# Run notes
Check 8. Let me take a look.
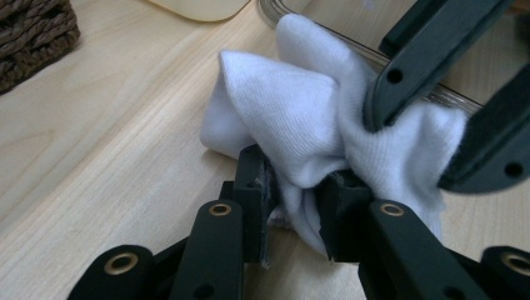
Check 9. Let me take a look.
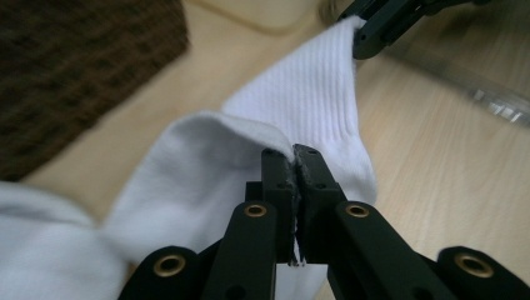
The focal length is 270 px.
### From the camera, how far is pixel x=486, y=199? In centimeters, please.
14.5

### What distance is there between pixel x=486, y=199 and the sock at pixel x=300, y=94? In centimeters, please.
11.5

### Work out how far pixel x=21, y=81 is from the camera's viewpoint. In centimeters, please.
11.6

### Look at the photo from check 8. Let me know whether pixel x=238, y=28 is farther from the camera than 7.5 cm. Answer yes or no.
yes

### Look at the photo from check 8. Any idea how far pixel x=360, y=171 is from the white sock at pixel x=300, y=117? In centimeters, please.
2.1

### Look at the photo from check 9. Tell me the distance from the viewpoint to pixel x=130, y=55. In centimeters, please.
15.1

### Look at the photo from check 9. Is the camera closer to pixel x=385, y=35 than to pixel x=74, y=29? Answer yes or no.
no

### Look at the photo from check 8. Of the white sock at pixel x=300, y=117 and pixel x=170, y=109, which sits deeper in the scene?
pixel x=170, y=109

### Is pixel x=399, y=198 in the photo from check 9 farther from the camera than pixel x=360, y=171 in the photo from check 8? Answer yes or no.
yes

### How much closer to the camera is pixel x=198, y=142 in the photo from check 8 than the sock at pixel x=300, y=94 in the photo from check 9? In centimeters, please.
2.2

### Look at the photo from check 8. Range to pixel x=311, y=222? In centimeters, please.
8.4

